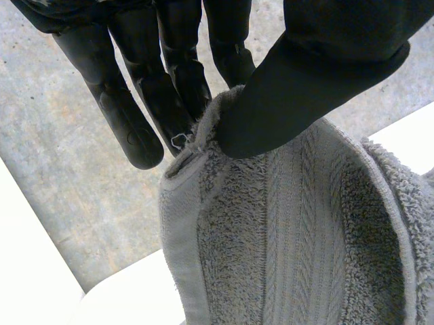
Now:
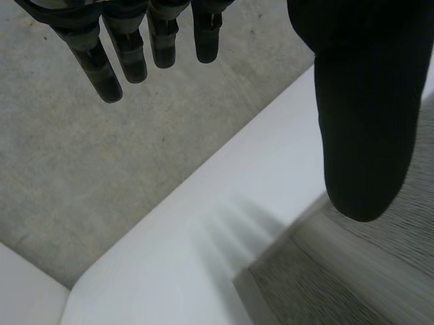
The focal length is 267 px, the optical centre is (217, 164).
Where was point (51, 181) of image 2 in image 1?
[100, 200]
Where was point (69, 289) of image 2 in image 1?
[85, 292]
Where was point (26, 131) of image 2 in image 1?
[95, 159]
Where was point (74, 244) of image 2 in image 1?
[100, 256]
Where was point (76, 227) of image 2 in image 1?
[106, 242]
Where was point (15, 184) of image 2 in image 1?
[74, 196]
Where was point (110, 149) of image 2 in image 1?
[150, 188]
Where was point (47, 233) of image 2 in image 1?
[83, 240]
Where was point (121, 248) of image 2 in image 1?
[135, 269]
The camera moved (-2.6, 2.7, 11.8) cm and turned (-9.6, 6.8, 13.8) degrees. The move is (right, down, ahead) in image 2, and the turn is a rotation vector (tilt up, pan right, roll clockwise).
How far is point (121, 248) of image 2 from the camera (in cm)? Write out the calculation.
Match in image 1: (135, 269)
Lens distortion: small
With the camera's turn undone = (135, 269) rotated by (9.6, -6.8, -13.8) degrees = (127, 243)
Disparity in x = 127 - 121 = 6 px, too small to triangulate
Estimated depth ≈ 53.6 cm
